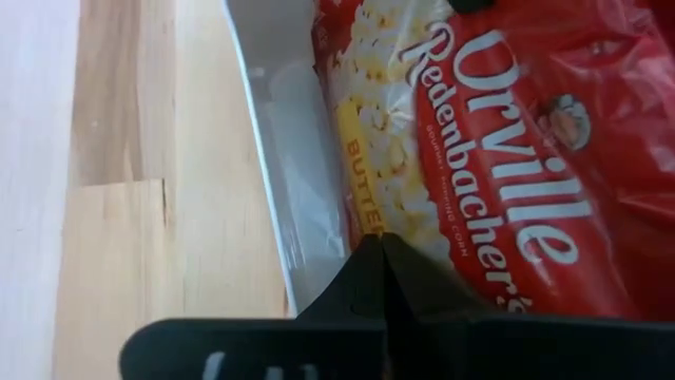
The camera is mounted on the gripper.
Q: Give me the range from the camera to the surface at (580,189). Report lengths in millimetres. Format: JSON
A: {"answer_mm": 68}
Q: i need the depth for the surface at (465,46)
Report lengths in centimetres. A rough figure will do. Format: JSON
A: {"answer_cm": 8}
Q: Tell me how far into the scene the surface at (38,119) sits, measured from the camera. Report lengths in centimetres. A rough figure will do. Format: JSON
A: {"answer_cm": 14}
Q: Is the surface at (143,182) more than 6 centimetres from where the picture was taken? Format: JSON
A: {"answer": true}
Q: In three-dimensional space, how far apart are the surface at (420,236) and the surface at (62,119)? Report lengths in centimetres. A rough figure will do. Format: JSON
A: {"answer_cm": 15}
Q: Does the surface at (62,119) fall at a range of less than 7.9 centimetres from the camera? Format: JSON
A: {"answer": false}
